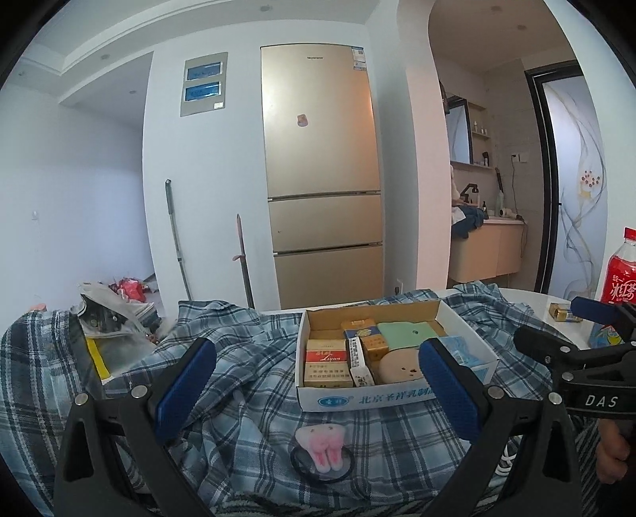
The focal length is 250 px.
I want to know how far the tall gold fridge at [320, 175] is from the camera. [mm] around 1033 mm
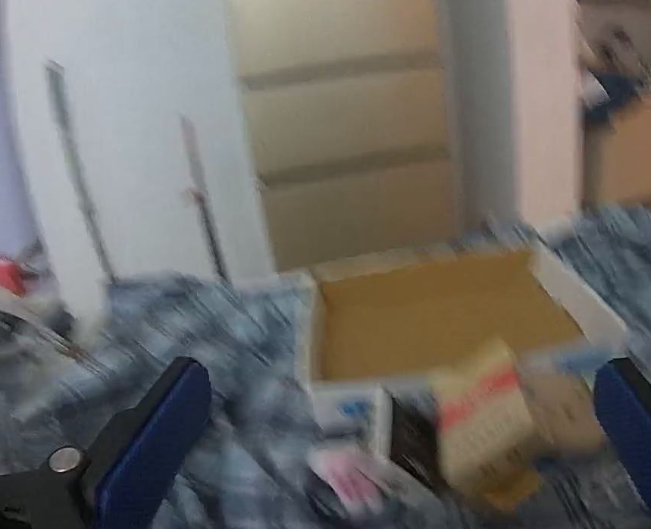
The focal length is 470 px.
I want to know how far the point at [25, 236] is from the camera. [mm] around 3162 mm
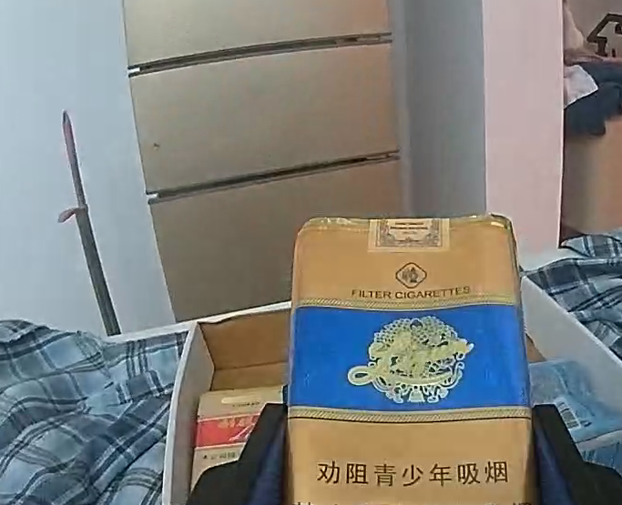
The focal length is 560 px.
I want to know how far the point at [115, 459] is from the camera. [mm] around 301 mm
